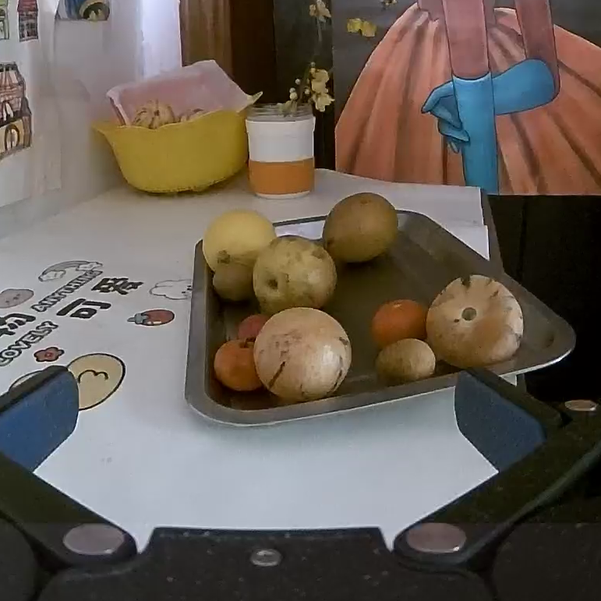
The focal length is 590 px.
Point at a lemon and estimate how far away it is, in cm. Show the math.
Location: (238, 238)
Edge pixels: (202, 244), (275, 233)
Size in the image = √((275 - 202)² + (244 - 233)²) = 74 px
Physical size ≈ 5.4 cm
Depth = focal length · physical size / size in the image = 590 · 5.4 / 74 = 43.1 cm
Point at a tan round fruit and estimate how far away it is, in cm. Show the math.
Location: (303, 353)
Edge pixels: (254, 364), (350, 345)
Size in the image = √((350 - 254)² + (364 - 345)²) = 98 px
Physical size ≈ 4.6 cm
Depth = focal length · physical size / size in the image = 590 · 4.6 / 98 = 27.7 cm
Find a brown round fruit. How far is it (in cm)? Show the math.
Location: (362, 226)
Edge pixels: (323, 228), (397, 228)
Size in the image = 397 - 323 = 74 px
Physical size ≈ 5.7 cm
Depth = focal length · physical size / size in the image = 590 · 5.7 / 74 = 45.4 cm
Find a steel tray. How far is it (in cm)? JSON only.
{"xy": [546, 335], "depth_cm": 28.1}
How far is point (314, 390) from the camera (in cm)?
26.2
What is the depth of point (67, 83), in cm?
67.7
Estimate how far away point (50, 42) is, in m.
0.638
